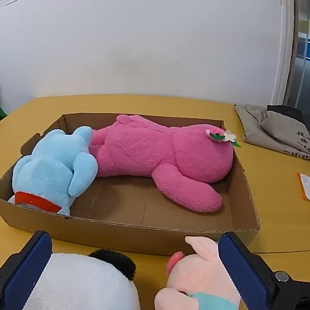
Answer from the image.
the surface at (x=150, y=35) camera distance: 0.792 m
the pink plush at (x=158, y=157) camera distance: 0.370 m
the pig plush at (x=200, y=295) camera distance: 0.157 m
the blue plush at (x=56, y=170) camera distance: 0.293 m
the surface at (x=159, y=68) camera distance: 0.878 m
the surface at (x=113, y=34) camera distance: 0.799 m
